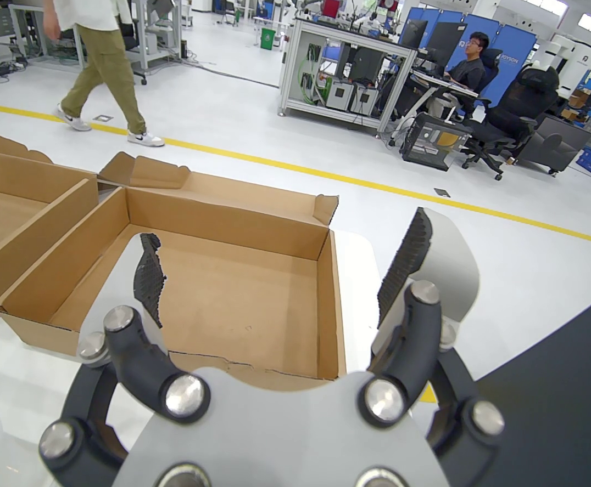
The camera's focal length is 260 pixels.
* **nearer item, the surface at column 256, row 1 vs the surface at column 203, row 46:** surface at column 203, row 46
* **camera depth of the surface at column 112, row 114 (meters):** 2.0
* **the surface at column 542, row 219 z-depth (meters):** 2.2
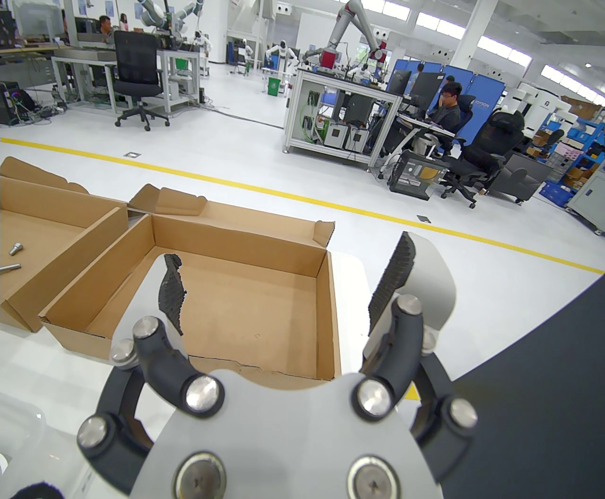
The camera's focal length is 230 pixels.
* **nearer item, the surface at column 231, row 147 vs the surface at column 400, row 232:** surface at column 400, row 232
* **camera depth of the surface at column 230, row 272 (meters):** 0.4
* **the surface at column 223, row 194 z-depth (meters):** 1.8
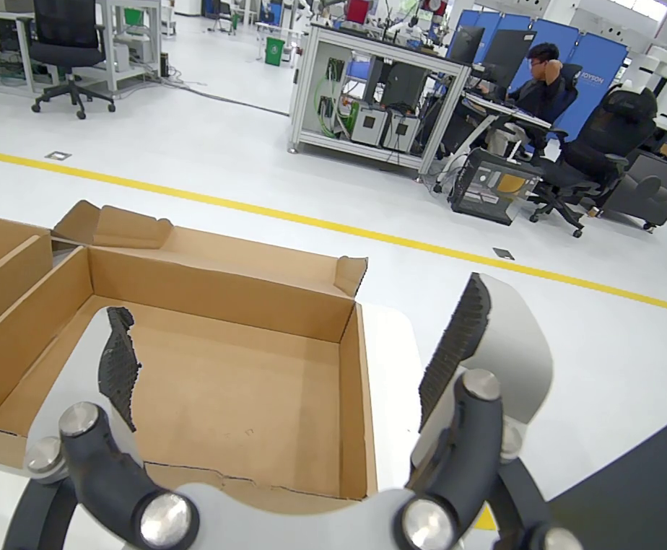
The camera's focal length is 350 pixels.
* **nearer item, the surface at column 548, row 26 vs the surface at column 363, row 68:** surface at column 363, row 68
* **camera depth of the surface at column 661, row 313 (meters):** 2.2
* **the surface at column 660, row 115 z-depth (meters):** 3.0
